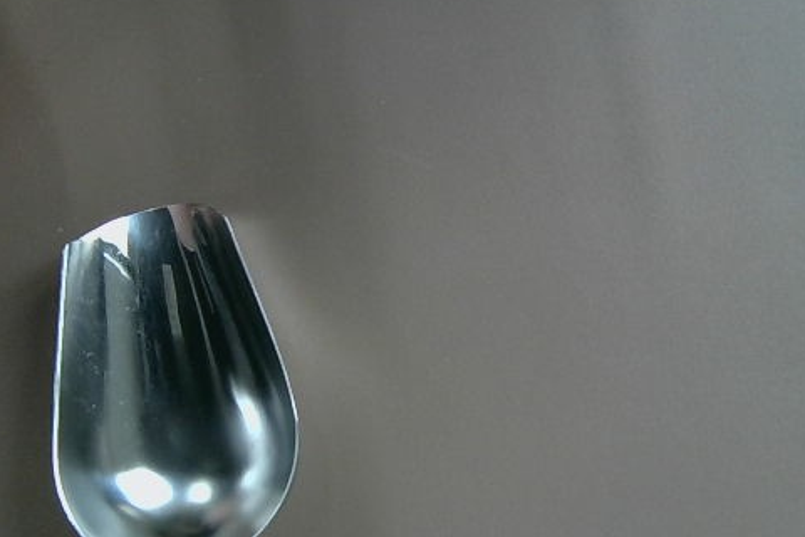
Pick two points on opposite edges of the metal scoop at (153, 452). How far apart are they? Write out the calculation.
Physical size ≈ 9.6 cm
Opposite edges: (54, 452), (296, 452)
Apparent size = 296 - 54 = 242 px
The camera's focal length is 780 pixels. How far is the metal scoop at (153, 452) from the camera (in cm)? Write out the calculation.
Depth = focal length × physical size / apparent size = 780 × 9.6 / 242 = 30.9 cm
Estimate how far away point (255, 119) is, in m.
0.334
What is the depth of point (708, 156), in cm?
32.9
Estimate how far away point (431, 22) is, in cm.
33.0
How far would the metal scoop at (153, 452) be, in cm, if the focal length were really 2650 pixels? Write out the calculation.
Depth = focal length × physical size / apparent size = 2650 × 9.6 / 242 = 105.1 cm
